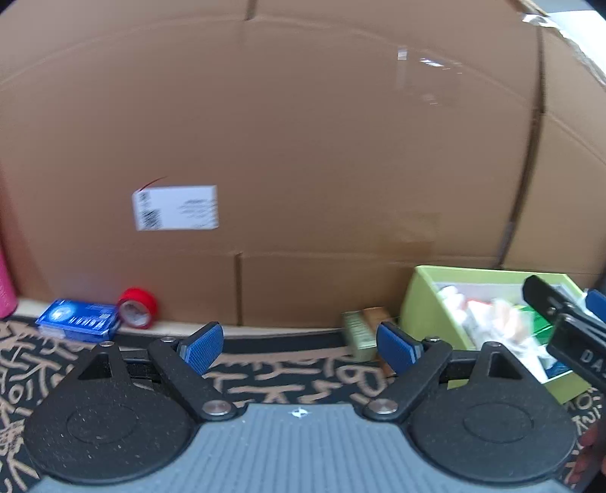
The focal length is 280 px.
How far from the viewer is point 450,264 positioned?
0.334 m

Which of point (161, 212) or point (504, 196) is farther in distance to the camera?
point (504, 196)

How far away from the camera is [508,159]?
26.8 cm

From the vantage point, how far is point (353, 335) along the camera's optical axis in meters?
0.310

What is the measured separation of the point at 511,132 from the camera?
0.823 ft

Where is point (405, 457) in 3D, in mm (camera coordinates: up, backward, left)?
(-37, -40, -19)

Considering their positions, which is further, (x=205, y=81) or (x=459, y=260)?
(x=459, y=260)

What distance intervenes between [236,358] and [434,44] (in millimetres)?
399

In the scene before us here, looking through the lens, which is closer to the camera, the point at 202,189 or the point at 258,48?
the point at 258,48

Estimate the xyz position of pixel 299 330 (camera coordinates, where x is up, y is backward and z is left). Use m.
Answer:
(-0.089, -0.345, 0.003)

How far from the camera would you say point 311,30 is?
7.38 inches

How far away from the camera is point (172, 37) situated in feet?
0.569

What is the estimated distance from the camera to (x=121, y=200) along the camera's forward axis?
0.241 metres

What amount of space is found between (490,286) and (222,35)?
41.3 cm

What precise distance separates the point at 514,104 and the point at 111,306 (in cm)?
57.0

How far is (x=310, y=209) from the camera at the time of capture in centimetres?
27.3

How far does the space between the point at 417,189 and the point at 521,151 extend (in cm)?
17.5

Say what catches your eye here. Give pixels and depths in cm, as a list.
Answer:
- blue packet (78,321): 26.7 cm
- tall cardboard wall (303,152): 24.5 cm
- red tape roll (137,306): 28.9 cm
